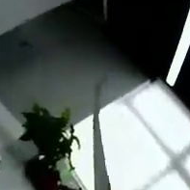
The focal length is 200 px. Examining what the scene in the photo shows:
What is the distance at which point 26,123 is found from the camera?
1000mm

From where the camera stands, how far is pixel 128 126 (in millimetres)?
2531

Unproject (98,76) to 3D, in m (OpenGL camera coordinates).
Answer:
(0.055, 0.260, -2.887)

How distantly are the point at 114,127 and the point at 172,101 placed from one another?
0.919 m

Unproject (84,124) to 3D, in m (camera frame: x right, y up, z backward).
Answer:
(-0.132, -0.373, -2.537)

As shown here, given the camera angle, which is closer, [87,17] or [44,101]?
[44,101]

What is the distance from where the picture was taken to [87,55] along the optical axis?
10.109 feet

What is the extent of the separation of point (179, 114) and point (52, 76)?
1.854 metres

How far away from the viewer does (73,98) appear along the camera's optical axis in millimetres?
2709

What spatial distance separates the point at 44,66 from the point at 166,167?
218.9 cm

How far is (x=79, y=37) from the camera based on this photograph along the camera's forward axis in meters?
3.276

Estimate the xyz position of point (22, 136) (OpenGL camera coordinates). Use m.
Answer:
(-0.350, -0.194, -0.928)

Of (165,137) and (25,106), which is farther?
(25,106)

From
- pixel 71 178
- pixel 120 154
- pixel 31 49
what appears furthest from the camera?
pixel 31 49

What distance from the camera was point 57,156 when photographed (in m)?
1.056

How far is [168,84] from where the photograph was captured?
286.6cm

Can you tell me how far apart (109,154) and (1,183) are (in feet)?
6.157

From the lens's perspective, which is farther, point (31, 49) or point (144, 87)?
point (31, 49)

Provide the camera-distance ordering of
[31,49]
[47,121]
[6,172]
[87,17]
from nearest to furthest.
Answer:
[6,172] < [47,121] < [31,49] < [87,17]

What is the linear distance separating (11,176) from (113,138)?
1.835 m

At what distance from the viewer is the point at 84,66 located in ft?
9.731

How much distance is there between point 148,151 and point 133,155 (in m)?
0.204

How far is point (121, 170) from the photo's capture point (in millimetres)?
2244
